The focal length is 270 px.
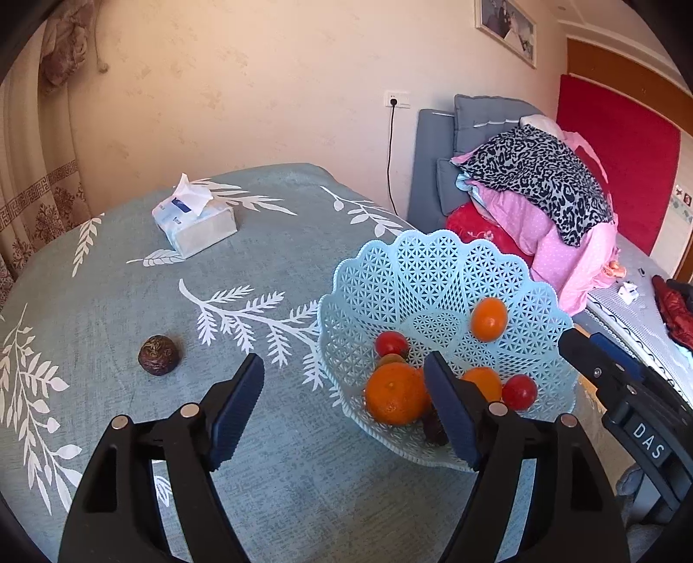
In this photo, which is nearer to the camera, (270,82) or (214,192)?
(214,192)

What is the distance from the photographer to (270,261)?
0.31m

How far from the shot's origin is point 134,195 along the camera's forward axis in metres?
0.80

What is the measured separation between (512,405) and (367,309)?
145 mm

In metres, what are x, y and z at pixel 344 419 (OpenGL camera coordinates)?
(0.000, -0.097, -0.177)

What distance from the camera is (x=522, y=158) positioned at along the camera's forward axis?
1051 mm

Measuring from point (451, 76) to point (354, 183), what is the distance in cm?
97.6

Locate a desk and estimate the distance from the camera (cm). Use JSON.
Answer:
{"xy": [282, 498], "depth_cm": 12.8}

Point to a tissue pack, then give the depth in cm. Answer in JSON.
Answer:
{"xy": [195, 224], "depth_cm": 29.5}

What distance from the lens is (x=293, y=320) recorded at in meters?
0.25

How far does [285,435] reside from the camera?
164mm

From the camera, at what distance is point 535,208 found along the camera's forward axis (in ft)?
3.00

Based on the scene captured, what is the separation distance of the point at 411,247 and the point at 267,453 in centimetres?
21.8

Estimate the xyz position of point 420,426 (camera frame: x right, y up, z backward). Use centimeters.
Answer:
(5.1, -9.3, -15.4)

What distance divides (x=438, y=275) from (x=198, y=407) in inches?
9.50

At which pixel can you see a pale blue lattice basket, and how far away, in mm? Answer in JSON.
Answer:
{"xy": [433, 268], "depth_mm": 258}

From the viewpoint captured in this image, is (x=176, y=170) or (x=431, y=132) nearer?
(x=176, y=170)

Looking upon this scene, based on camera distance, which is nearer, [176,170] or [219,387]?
[219,387]

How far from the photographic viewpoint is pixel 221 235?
0.33 metres

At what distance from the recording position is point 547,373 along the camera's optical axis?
0.16 meters
